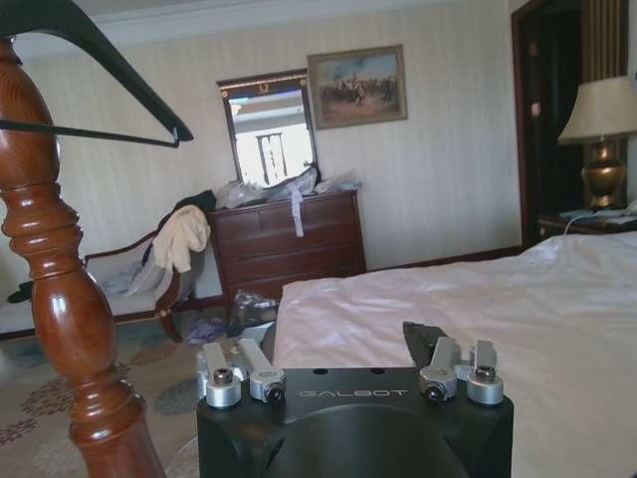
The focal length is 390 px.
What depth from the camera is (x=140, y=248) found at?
11.255 ft

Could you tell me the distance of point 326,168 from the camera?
11.437ft

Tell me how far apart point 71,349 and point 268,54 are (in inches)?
130.42

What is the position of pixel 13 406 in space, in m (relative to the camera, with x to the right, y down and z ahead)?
(-1.818, 0.955, 2.296)

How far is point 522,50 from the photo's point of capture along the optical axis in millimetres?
3288

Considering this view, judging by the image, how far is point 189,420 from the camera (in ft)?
6.26

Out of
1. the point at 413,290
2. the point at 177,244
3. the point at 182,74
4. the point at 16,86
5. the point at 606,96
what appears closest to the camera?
the point at 16,86

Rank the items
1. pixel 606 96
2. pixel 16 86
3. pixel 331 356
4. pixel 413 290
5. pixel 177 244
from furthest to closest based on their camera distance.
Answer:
1. pixel 177 244
2. pixel 606 96
3. pixel 413 290
4. pixel 331 356
5. pixel 16 86

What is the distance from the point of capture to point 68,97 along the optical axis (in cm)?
323.9

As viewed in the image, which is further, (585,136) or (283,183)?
(283,183)

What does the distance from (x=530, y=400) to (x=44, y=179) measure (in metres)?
0.84

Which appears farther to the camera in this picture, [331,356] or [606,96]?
[606,96]

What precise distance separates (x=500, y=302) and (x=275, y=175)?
2539 mm

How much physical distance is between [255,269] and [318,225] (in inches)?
23.80

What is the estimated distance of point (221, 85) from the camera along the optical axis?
322.7cm

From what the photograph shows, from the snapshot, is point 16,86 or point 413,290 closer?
point 16,86

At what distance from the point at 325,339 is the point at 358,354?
0.464 ft

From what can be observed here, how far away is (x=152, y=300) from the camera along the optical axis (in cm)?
281.7

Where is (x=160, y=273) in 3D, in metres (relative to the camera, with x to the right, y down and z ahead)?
(-1.162, 0.206, 2.832)

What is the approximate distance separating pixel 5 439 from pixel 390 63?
142.79 inches

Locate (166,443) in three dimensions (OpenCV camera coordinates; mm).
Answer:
(-706, 908, 1779)

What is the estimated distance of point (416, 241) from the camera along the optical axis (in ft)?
12.04

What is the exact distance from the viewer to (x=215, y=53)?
10.659ft
